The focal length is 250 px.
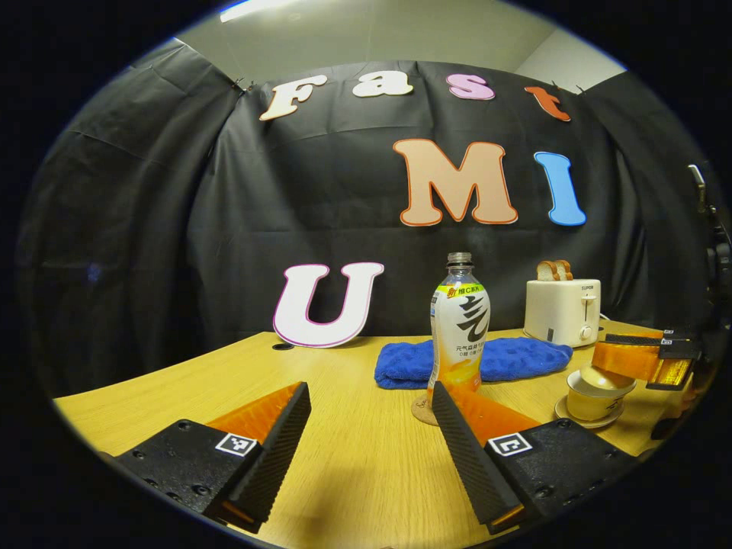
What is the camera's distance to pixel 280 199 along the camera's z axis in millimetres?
822

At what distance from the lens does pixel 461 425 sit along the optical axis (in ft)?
0.27

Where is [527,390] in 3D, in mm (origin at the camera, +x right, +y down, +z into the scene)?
(240, 198, 269)

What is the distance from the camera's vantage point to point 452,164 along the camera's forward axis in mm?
675

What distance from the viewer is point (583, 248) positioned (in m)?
0.59

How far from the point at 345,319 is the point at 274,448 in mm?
619

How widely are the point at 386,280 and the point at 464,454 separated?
703 mm

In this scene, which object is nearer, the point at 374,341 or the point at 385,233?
the point at 374,341

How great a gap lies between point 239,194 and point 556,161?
3.954 feet

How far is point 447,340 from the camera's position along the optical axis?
10.58 inches

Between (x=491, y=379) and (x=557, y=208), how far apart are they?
691mm

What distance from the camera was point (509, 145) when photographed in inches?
24.99

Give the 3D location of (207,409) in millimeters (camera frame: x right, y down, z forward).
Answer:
(-234, 218, 245)

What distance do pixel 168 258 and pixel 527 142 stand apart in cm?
131.9

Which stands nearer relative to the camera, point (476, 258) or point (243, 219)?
point (476, 258)

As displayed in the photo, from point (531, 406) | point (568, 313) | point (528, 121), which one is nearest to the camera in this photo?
point (531, 406)

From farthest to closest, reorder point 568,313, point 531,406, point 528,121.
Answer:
point 528,121 → point 568,313 → point 531,406

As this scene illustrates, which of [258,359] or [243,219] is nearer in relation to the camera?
[258,359]

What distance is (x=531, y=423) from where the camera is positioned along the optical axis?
72 mm

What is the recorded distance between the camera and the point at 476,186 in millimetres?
670

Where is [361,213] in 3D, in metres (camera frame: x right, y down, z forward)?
(-0.017, -0.225, 0.768)

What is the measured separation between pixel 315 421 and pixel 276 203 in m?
0.80

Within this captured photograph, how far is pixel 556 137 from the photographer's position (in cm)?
58.6
